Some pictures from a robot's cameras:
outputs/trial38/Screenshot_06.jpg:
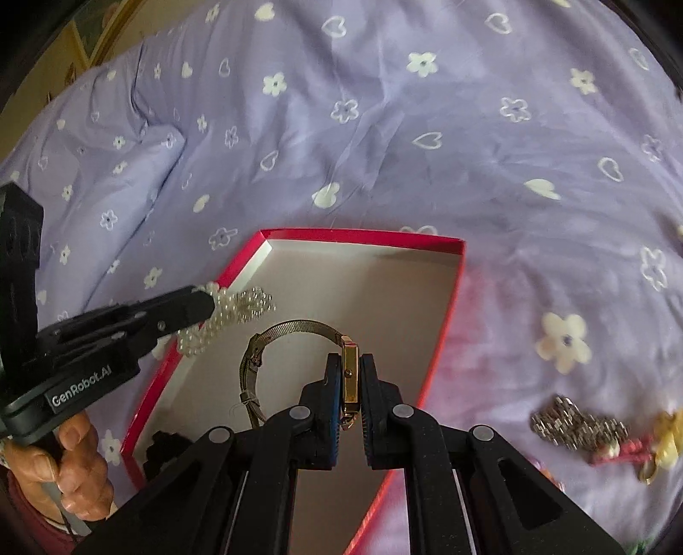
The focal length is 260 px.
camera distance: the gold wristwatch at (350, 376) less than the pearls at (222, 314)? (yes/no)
Yes.
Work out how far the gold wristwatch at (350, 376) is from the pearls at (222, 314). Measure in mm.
100 mm.
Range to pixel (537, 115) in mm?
216 mm.
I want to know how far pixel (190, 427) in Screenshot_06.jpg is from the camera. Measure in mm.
170 mm.
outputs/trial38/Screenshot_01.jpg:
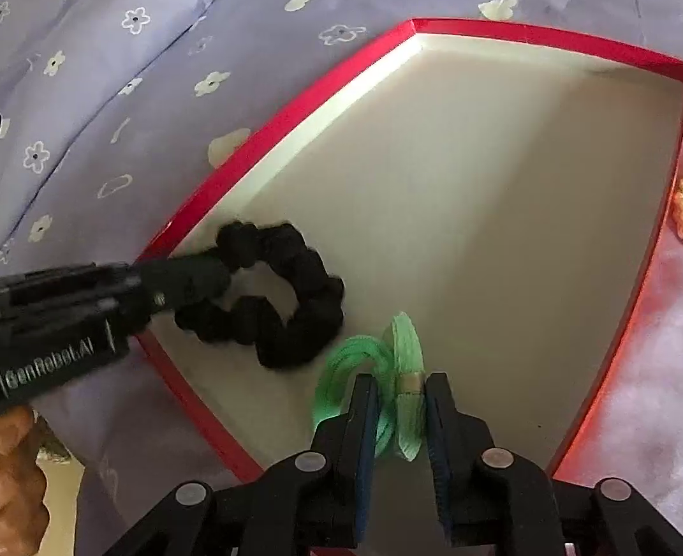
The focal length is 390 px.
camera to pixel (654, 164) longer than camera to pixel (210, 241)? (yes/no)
No.
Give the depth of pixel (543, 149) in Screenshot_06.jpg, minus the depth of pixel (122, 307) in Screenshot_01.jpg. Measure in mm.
88 mm.
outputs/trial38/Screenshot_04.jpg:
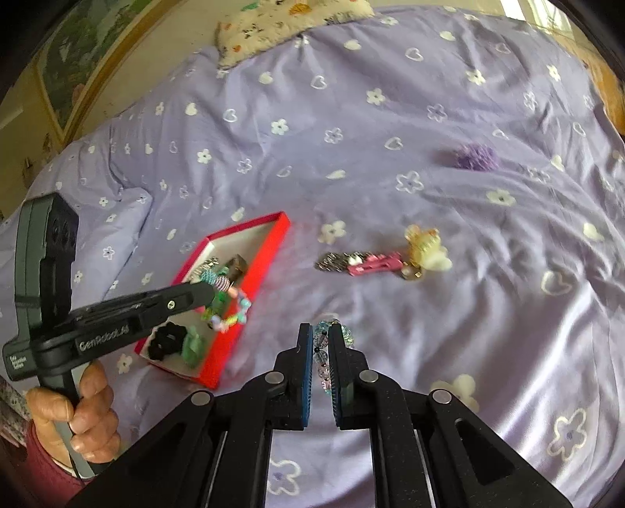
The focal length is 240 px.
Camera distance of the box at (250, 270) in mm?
293 mm.
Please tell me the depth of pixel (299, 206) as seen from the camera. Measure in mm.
411 mm.
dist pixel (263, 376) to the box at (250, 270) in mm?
228 mm.
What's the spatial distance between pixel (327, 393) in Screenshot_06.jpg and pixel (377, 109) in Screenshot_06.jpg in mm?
373 mm.
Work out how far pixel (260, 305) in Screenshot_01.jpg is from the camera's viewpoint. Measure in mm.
161 mm.
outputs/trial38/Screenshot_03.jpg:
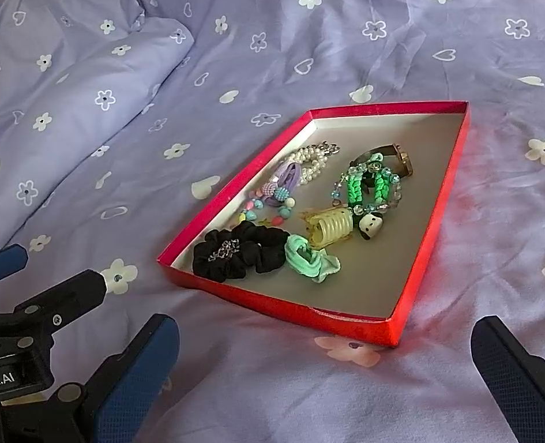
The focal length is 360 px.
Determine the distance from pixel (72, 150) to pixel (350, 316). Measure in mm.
635 mm.
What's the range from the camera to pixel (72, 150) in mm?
605 mm.
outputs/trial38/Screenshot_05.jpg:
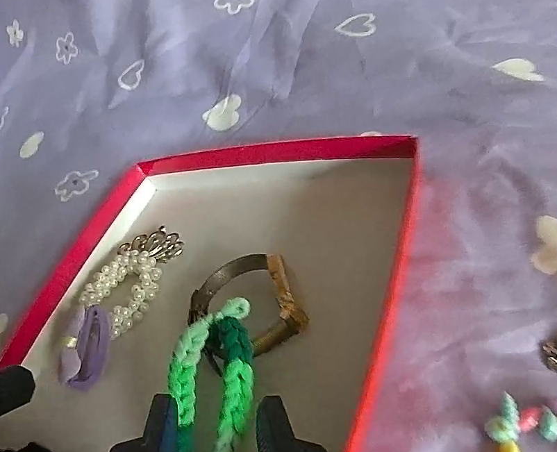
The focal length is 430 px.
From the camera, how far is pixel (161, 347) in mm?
211 mm.
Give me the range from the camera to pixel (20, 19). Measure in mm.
491 mm.
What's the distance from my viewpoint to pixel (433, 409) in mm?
148 mm.
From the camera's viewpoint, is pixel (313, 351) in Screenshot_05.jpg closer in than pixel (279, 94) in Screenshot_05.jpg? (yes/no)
Yes.
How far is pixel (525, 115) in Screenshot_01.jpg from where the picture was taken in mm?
186 mm.
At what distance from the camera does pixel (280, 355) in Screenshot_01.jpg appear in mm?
150 mm.
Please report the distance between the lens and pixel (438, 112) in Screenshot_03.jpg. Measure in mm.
353 mm.
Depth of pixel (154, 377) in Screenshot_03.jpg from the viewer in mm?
87 mm.
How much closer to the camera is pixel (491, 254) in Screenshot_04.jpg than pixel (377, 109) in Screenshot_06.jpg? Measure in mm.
102 mm.
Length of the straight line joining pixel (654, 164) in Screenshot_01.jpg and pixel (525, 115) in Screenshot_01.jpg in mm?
78 mm.
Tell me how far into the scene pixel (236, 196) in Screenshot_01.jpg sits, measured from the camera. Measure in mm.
224 mm.
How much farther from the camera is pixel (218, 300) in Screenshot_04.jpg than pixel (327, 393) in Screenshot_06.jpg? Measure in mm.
101 mm.
